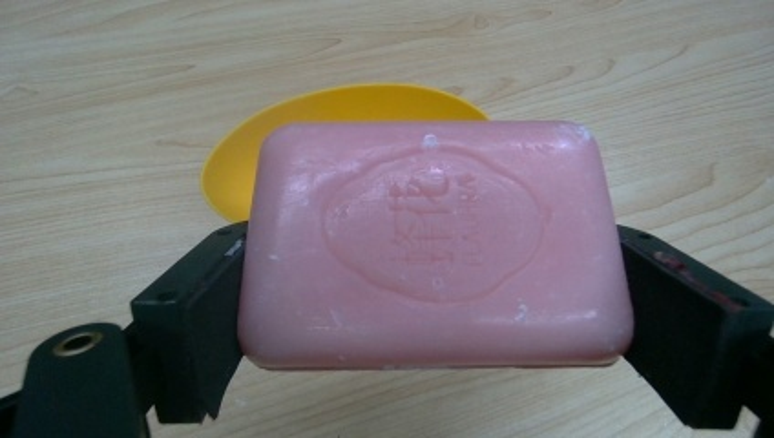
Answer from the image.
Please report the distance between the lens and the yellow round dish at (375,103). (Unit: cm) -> 18.7
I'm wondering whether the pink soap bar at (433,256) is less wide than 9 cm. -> yes
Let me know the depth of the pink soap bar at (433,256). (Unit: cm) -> 7.6
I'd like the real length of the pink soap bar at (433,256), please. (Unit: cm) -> 7.4
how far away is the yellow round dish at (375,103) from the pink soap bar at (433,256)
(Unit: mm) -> 128
